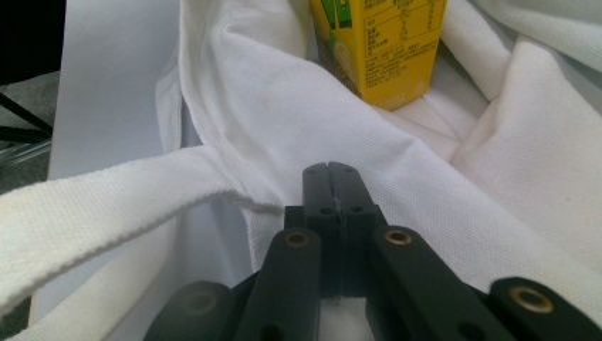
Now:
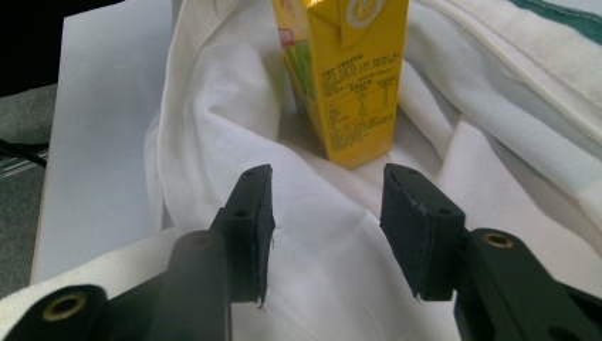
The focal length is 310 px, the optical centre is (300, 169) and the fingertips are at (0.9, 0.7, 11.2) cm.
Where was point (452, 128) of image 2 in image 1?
[509, 52]
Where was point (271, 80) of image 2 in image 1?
[295, 11]
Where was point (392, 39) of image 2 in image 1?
out of view
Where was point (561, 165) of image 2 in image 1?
out of view
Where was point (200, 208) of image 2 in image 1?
[226, 143]
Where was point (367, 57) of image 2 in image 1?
out of view
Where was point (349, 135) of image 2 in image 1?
[387, 67]
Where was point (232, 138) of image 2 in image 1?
[256, 58]
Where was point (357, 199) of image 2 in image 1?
[402, 128]
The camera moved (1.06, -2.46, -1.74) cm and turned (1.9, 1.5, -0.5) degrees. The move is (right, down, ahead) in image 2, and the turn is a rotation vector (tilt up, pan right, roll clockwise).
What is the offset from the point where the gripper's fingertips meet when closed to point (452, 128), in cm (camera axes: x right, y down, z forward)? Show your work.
Match in image 1: (509, 52)
Lens distortion: small
Corrected for the turn = (509, 52) rotated by (-1.9, -1.5, 0.5) degrees = (496, 67)
Disparity in y = 67 - 128 = -61 px
Pixels from centre = 67 - 169 = -102 px
Depth = (focal length · move down - pixels from centre · move ahead) / disparity = (310 · (-2.46) - (-102) · (-1.74)) / (-61) = (-762.6 - 177.48) / (-61) = -940.08 / (-61) = 15.4 cm
Right of the camera = (x - centre x) · depth / focal length = (452 - 300) · 15.4 / 310 = 7.6 cm
Down from the camera = (y - centre y) · depth / focal length = (128 - 169) · 15.4 / 310 = -2.0 cm
Offset = (right, down, depth) - fingertips = (7.6, -2.0, 15.4) - (0.9, 0.7, 11.2) = (6.7, -2.7, 4.2) cm
Between the fingers? no
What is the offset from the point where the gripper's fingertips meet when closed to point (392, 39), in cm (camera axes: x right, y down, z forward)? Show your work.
Match in image 1: out of view, so can't triangulate
Estimated depth ≈ 12.4 cm
Right of the camera = (x - centre x) · depth / focal length = (392 - 300) · 12.4 / 310 = 3.7 cm
Down from the camera = (y - centre y) · depth / focal length = (39 - 169) · 12.4 / 310 = -5.2 cm
Offset = (right, down, depth) - fingertips = (3.7, -5.2, 12.4) - (0.9, 0.7, 11.2) = (2.8, -5.9, 1.2) cm
Between the fingers? no
